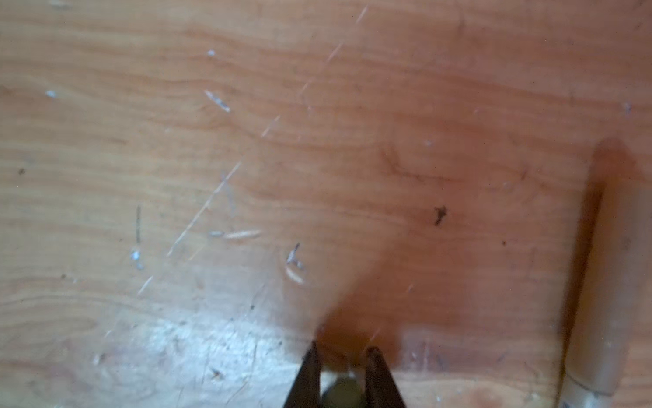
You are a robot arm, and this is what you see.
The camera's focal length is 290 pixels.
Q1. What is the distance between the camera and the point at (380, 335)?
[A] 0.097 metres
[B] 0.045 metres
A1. [A] 0.097 metres

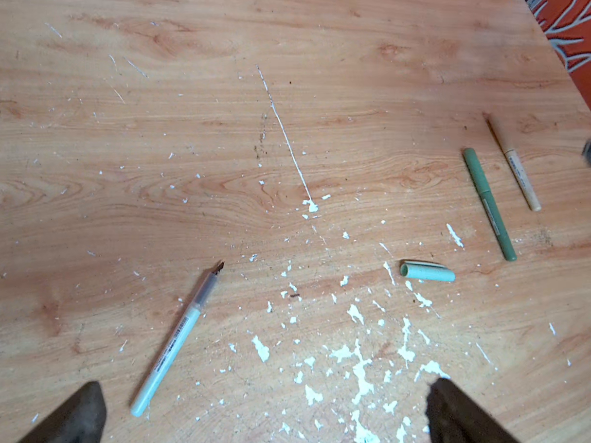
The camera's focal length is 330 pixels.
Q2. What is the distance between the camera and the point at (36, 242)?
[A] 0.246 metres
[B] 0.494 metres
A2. [A] 0.246 metres

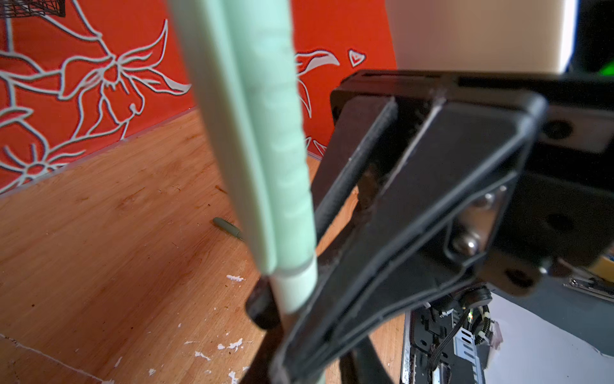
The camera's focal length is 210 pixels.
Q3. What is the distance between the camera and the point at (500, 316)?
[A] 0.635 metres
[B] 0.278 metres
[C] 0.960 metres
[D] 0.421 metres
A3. [D] 0.421 metres

